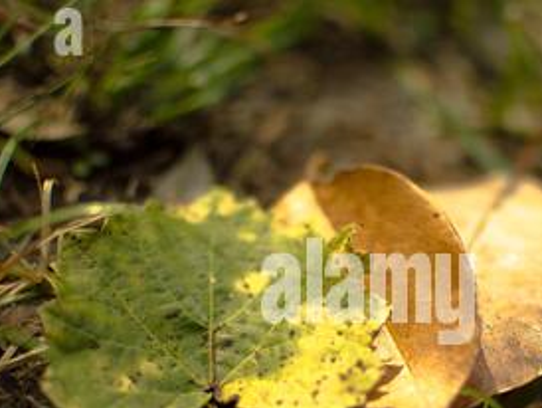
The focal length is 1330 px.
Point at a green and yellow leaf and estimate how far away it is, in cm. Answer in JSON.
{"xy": [190, 329], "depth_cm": 22.5}
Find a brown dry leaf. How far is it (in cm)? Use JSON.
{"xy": [507, 266], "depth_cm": 24.3}
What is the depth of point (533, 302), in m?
0.235
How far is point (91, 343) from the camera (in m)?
0.216
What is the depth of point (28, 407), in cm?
21.7
